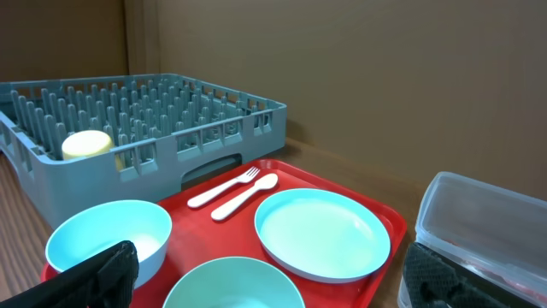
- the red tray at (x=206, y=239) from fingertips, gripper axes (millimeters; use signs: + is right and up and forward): (-86, -184, 211)
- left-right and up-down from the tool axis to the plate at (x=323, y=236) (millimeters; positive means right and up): (72, -195)
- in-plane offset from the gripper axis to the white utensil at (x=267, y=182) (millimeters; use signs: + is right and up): (-9, -182)
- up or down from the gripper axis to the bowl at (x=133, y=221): down
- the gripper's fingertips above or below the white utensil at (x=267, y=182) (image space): below
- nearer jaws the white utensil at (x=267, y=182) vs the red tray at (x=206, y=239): red tray
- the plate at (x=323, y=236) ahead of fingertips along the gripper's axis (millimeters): 232
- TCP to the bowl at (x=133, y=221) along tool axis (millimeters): 205
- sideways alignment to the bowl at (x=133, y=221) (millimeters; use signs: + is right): -173
